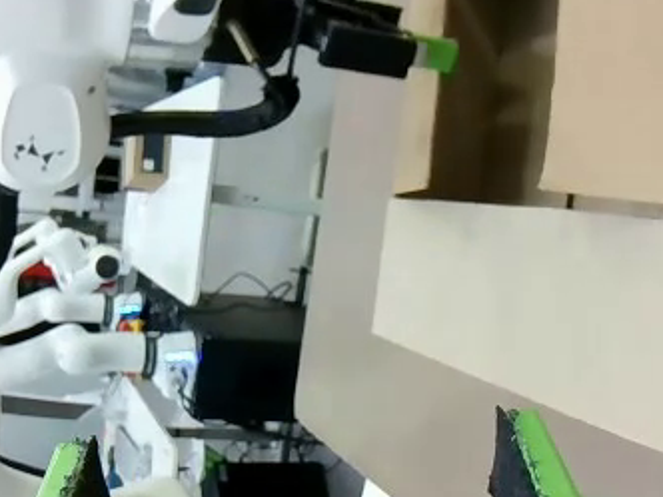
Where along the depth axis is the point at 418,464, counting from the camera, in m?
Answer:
0.740 m.
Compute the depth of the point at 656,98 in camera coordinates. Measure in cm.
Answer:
36.7 cm.
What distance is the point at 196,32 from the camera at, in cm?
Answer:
42.2 cm.
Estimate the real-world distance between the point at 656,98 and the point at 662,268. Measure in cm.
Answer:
9.2 cm.
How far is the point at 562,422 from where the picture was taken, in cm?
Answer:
57.0 cm.
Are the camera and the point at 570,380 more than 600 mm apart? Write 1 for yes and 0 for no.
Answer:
0
